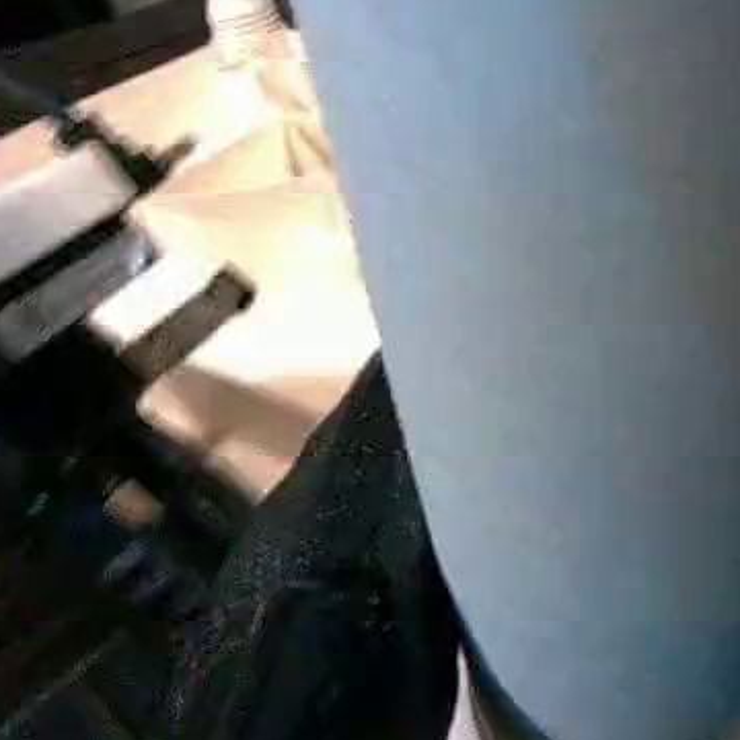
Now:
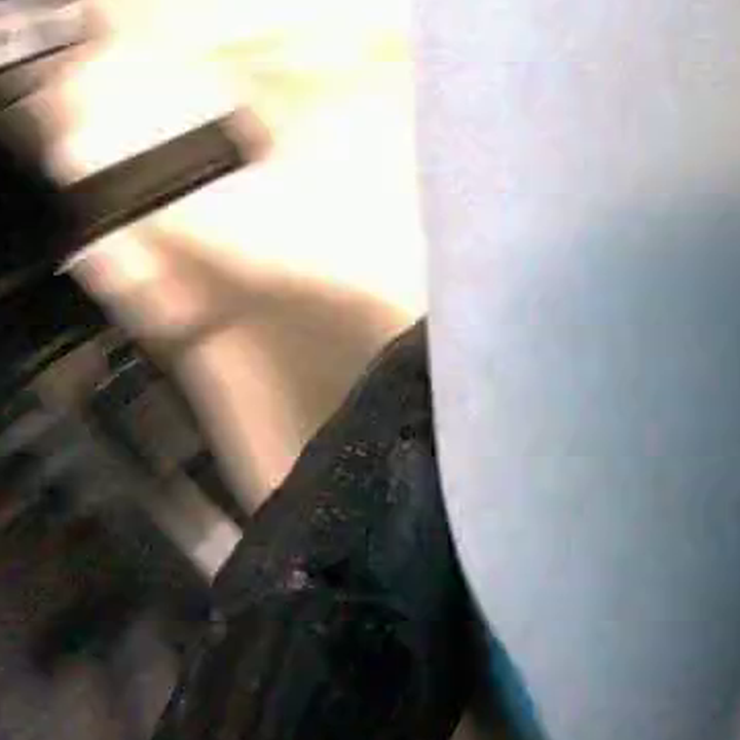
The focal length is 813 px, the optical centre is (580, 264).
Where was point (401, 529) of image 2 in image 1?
on the gripper
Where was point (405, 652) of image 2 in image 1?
on the gripper
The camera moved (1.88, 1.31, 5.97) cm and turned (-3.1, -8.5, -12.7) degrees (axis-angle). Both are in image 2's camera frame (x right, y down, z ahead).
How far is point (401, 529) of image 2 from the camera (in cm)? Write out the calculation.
Match in image 1: it moves with the camera, so can't triangulate
Depth by eye ≈ 6.5 cm
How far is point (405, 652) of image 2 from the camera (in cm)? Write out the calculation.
Match in image 1: it moves with the camera, so can't triangulate
Depth by eye ≈ 6.1 cm
